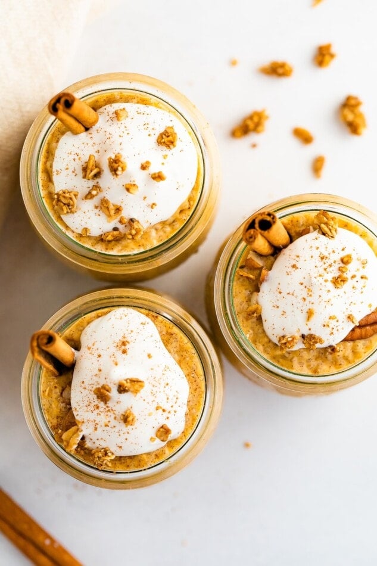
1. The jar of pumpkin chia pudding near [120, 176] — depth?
Approximately 0.374m.
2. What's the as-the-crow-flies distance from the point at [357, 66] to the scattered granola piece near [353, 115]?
Approximately 0.026m.
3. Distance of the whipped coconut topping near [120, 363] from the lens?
Approximately 0.375m.
